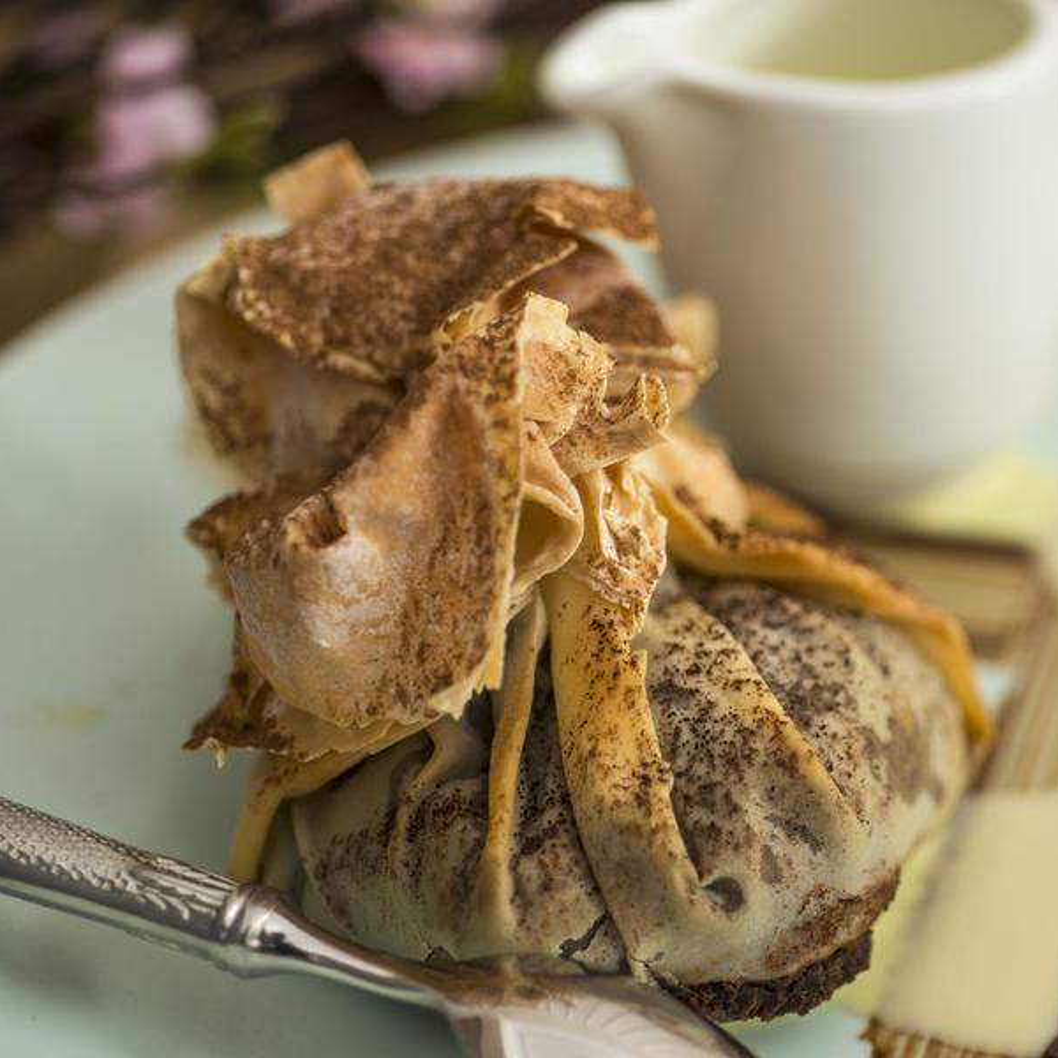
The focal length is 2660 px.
Input: What depth does the camera see the pink blossom at (427, 60) at? Answer in millimeters.
Output: Roughly 459mm
Input: Tell me the distance from the viewpoint to the layered pastry dessert at (543, 607). Answer in millimeters.
Output: Roughly 291mm
Input: distance camera the spot at pixel (556, 845)
Answer in millimeters.
Output: Roughly 281mm
Input: The blurred flower at (136, 131) or the spot at pixel (732, 678): which one is farther away from the camera?
Output: The blurred flower at (136, 131)
Input: What distance is the spot at pixel (387, 857) from the camera at? Answer in millimeters.
Output: Roughly 286mm
